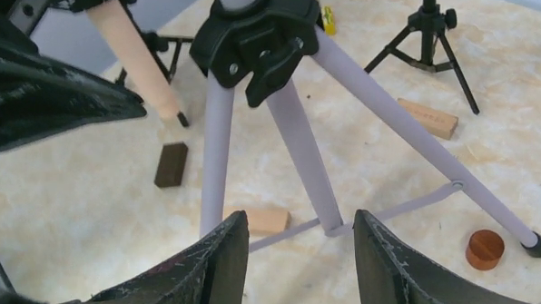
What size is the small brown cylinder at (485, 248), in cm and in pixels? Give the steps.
Real span ≈ 3.6 cm
Endpoints: (479, 268), (491, 230)
Span in the image = √((491 - 479)² + (268 - 230)²) = 40 px
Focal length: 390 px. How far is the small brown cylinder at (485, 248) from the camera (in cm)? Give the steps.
Distance from the camera = focal length × real span / span in the image = 390 × 3.6 / 40 = 35.1 cm
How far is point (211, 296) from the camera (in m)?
0.090
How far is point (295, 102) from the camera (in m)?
0.231
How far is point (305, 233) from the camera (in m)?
0.417
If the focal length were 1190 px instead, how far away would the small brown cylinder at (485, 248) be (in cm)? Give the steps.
Distance from the camera = focal length × real span / span in the image = 1190 × 3.6 / 40 = 107.1 cm
